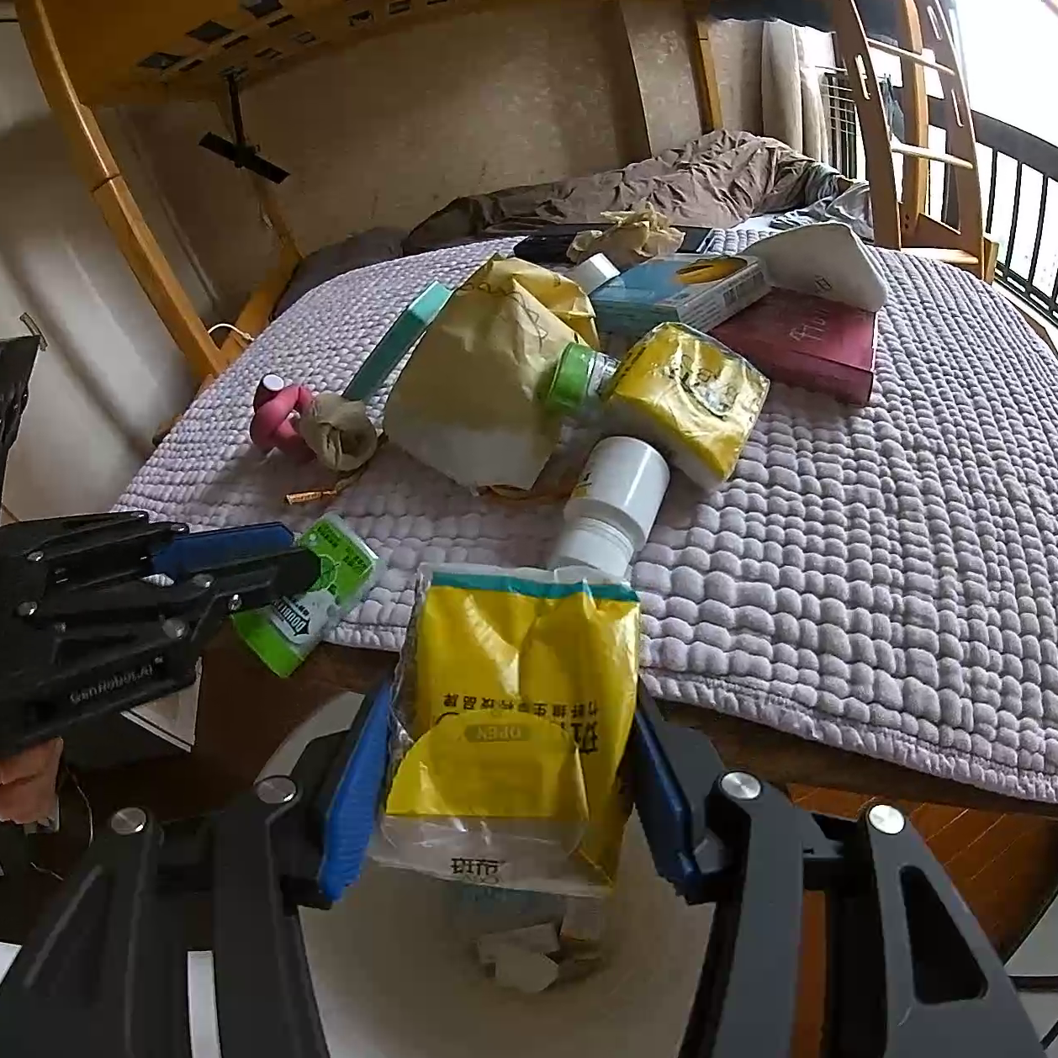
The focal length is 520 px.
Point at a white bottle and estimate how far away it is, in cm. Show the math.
Pixel: (610, 510)
Edge pixels: (572, 494), (651, 527)
Apparent size = √((651 - 572)² + (527 - 494)²) = 86 px
True size ≈ 2.9 cm
Depth = focal length · true size / apparent size = 520 · 2.9 / 86 = 17.5 cm
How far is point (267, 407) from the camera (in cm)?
26.6
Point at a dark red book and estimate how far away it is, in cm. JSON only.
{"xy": [797, 339], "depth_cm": 21.6}
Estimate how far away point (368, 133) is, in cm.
157.4
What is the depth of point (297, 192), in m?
1.685
